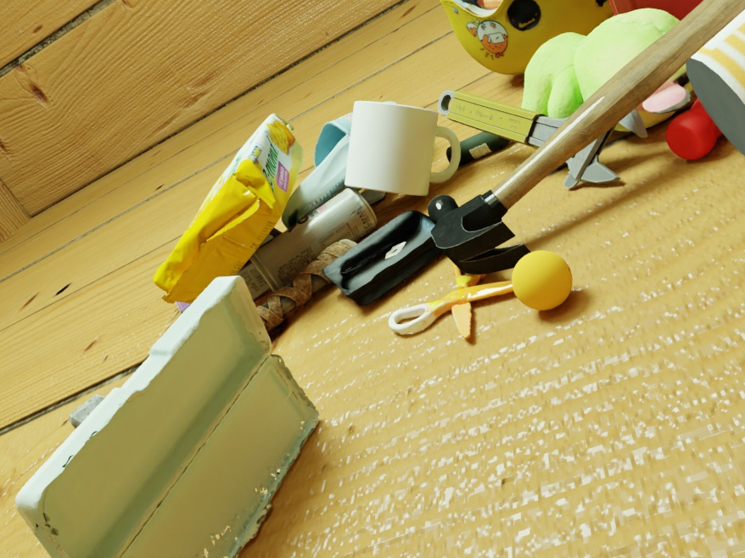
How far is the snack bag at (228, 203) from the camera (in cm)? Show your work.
Edge pixels: (290, 126), (168, 302)
True size ≈ 23.0 cm
Apparent size = √((290 - 168)² + (302 - 126)²) = 214 px
Focal length ≈ 780 px
Distance from the camera = focal length · true size / apparent size = 780 · 23.0 / 214 = 83.8 cm
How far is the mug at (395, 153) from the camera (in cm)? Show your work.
Edge pixels: (348, 147), (459, 147)
True size ≈ 12.0 cm
Apparent size = 459 - 348 = 111 px
Distance from the camera = focal length · true size / apparent size = 780 · 12.0 / 111 = 84.3 cm
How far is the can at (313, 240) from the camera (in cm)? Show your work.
Edge pixels: (246, 284), (369, 203)
True size ≈ 15.8 cm
Apparent size = √((369 - 246)² + (284 - 203)²) = 147 px
Distance from the camera = focal length · true size / apparent size = 780 · 15.8 / 147 = 83.8 cm
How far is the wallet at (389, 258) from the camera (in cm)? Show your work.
Edge pixels: (341, 291), (435, 223)
True size ≈ 10.7 cm
Apparent size = √((435 - 341)² + (291 - 223)²) = 116 px
Distance from the camera = focal length · true size / apparent size = 780 · 10.7 / 116 = 71.9 cm
